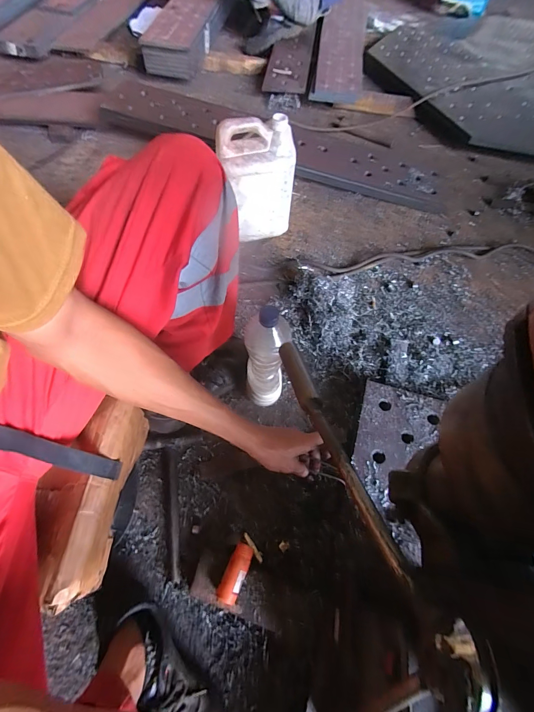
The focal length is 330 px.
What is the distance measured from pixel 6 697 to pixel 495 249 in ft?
4.156

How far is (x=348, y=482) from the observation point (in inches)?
11.51

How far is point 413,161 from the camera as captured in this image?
1.110 m

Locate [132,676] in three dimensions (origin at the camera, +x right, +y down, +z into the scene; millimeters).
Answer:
(-177, 420, 436)

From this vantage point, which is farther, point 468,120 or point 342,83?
point 342,83

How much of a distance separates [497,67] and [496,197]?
81.3 centimetres

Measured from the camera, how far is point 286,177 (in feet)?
2.713

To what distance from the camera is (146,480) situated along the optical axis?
68.3 centimetres

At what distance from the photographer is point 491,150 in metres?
1.211

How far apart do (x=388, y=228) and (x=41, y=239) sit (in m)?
1.020

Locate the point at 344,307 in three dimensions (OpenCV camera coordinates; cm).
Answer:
(18.7, -11.7, 80.4)

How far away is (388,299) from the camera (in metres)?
0.916

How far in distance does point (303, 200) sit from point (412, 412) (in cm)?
77.6

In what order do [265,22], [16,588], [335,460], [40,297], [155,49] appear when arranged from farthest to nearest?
1. [265,22]
2. [155,49]
3. [16,588]
4. [335,460]
5. [40,297]

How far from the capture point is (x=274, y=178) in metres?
0.821

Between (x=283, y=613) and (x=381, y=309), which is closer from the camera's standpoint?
(x=283, y=613)

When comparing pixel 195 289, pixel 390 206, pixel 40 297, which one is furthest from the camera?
pixel 390 206

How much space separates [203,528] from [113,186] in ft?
1.936

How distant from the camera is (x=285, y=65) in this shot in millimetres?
1389

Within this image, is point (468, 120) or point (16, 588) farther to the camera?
point (468, 120)

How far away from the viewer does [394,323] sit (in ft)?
2.852

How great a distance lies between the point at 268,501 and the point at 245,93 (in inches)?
61.99

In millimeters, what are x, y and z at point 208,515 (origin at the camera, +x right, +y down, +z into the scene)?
(-115, 313, 654)
